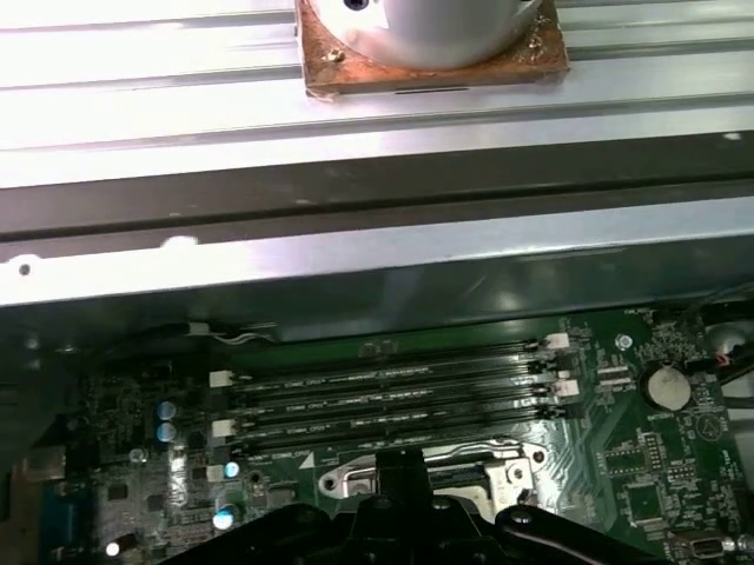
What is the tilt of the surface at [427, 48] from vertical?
10°
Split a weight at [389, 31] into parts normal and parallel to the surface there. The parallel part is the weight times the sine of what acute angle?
81°
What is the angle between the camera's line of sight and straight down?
14°
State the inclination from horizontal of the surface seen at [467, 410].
1°
